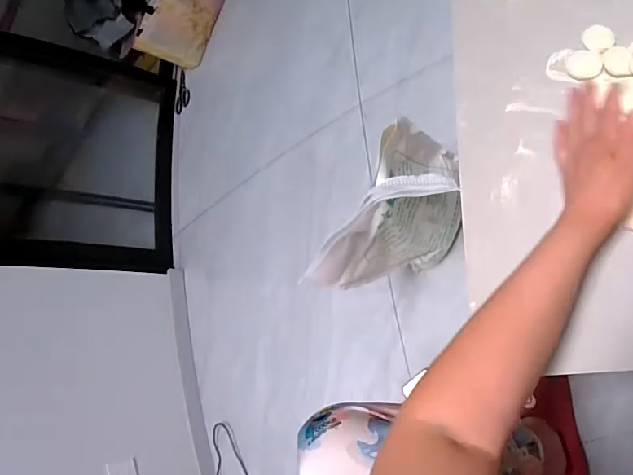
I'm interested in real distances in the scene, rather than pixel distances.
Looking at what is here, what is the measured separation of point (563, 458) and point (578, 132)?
0.492 m

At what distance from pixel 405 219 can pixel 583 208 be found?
1.301ft

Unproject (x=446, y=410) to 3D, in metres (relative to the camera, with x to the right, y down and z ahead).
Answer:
(0.086, 0.118, 0.322)

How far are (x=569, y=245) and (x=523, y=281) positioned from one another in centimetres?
5.2

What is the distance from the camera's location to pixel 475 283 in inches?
20.37

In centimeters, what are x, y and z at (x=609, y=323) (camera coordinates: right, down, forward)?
(26.2, 7.3, 39.4)

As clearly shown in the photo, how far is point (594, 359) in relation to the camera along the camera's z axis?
0.398m

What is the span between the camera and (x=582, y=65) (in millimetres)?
454

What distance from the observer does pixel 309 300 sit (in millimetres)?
1145

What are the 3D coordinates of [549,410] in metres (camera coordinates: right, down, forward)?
(0.345, 0.260, 0.667)

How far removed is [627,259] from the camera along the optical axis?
39.2 centimetres

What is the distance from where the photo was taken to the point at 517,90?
50.8cm

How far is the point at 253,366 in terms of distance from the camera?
50.92 inches

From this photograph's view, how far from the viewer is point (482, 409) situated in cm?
31.6

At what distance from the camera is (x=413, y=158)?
76.3 cm
